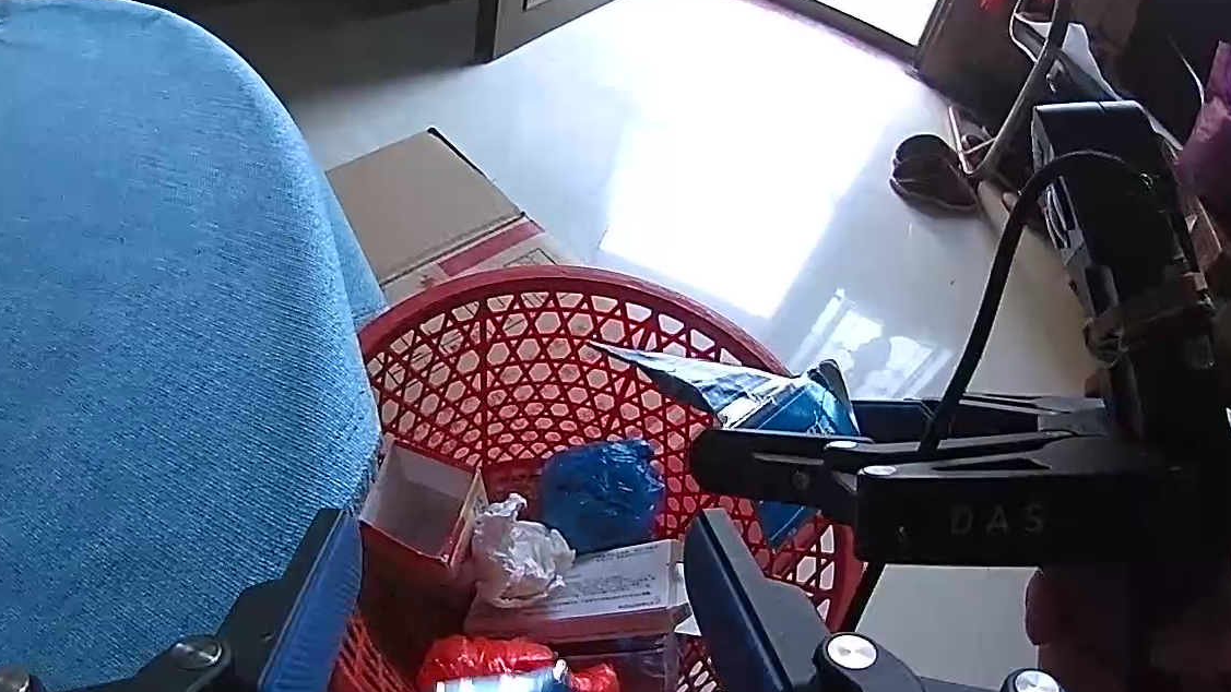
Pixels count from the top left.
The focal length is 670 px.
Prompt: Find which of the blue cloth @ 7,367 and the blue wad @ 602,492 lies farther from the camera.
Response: The blue wad is farther.

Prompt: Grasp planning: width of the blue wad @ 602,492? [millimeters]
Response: Around 68 mm, I'd say.

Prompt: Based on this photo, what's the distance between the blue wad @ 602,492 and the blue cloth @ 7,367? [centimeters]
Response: 27.5 cm or so.

